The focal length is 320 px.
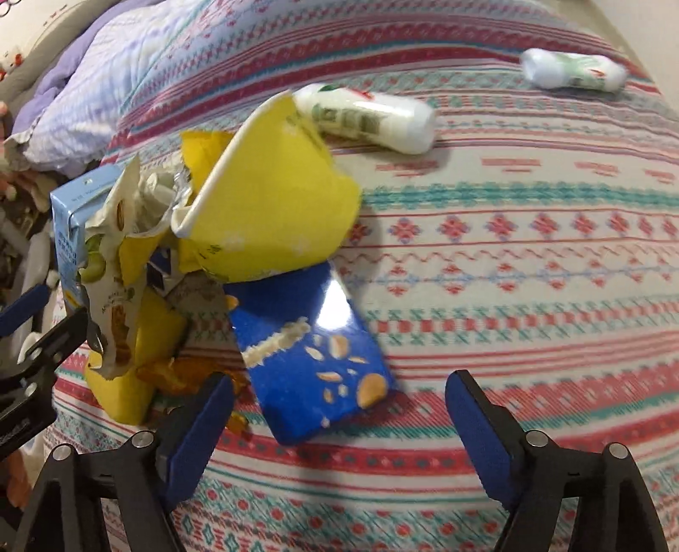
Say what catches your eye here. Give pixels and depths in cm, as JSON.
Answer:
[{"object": "yellow cup", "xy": [272, 204], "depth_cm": 12.3}, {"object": "dark blue snack box", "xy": [314, 353], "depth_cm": 13.5}]

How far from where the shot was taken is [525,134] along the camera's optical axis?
0.178 metres

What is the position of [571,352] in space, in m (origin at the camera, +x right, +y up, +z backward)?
(0.117, -0.033, -0.127)

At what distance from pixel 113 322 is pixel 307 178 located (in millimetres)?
112

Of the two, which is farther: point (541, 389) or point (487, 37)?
point (487, 37)

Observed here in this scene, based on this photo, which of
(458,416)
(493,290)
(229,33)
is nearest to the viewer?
(458,416)

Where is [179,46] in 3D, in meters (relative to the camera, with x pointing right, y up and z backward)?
(-0.161, 0.239, -0.213)

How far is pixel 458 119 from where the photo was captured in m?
0.196

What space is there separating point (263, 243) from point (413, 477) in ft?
0.416

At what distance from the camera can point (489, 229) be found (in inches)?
6.41

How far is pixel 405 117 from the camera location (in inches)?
6.57

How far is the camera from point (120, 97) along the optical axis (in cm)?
35.9

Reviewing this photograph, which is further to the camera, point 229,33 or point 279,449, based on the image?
point 229,33

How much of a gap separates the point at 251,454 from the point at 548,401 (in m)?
0.157

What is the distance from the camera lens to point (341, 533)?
123mm

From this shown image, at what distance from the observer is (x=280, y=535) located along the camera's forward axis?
0.422 ft

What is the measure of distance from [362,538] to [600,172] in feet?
0.878

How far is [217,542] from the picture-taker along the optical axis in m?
0.132
